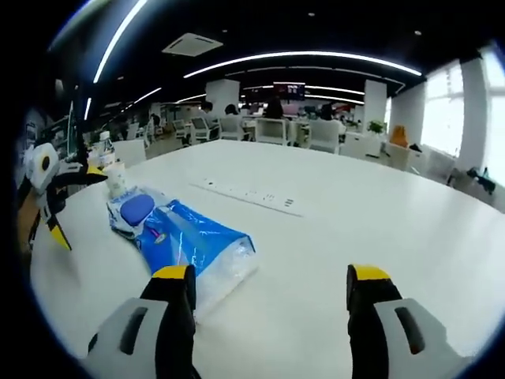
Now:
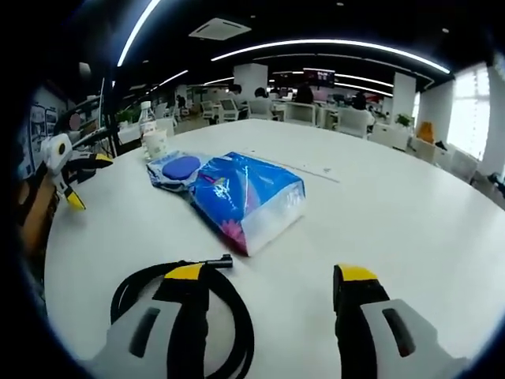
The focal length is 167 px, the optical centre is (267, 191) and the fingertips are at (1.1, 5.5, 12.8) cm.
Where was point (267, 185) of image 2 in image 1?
[208, 245]
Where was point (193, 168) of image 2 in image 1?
[146, 212]
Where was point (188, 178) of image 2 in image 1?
[138, 227]
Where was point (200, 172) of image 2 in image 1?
[145, 224]
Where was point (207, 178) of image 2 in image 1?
[153, 231]
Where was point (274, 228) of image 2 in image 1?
[221, 291]
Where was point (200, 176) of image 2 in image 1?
[145, 228]
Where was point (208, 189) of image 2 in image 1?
[151, 247]
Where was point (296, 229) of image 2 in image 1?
[249, 284]
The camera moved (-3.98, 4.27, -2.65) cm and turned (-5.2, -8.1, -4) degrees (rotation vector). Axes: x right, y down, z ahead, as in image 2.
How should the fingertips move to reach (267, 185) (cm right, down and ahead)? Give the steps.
In image 1: (208, 245)
Lens distortion: too large to triangulate
Depth ~ 17.2 cm
Right of the camera = (x - centre x) * depth / focal length = (267 - 267) * 17.2 / 167 = 0.0 cm
Down from the camera = (y - centre y) * depth / focal length = (185 - 191) * 17.2 / 167 = -0.6 cm
Offset = (right, down, depth) - fingertips = (0.0, -0.6, 17.2) - (1.1, 5.5, 12.8) = (-1.1, -6.1, 4.4) cm
Would the fingertips close on that exact spot? no
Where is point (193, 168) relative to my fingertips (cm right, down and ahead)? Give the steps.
In image 1: (146, 212)
Lens distortion: too large to triangulate
Depth ~ 30.3 cm
Right of the camera ~ -14.4 cm
Down from the camera ~ -4.6 cm
Offset = (right, down, depth) - fingertips = (-14.4, -4.6, 30.3) - (1.1, 5.5, 12.8) = (-15.5, -10.1, 17.5) cm
Would the fingertips close on that exact spot? no
